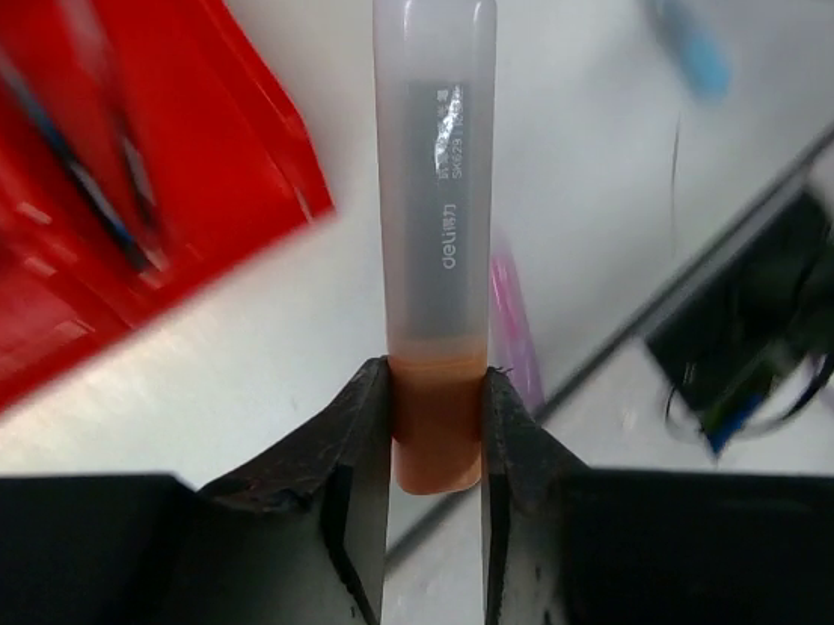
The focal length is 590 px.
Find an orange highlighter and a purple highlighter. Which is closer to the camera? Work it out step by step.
Orange highlighter: at (435, 17), depth ≈ 10.6 cm
Purple highlighter: at (512, 329), depth ≈ 37.1 cm
Comparison: 10.6 < 37.1
Closer: orange highlighter
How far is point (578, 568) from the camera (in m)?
0.038
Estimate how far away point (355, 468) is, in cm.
9.0
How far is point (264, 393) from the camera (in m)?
0.337
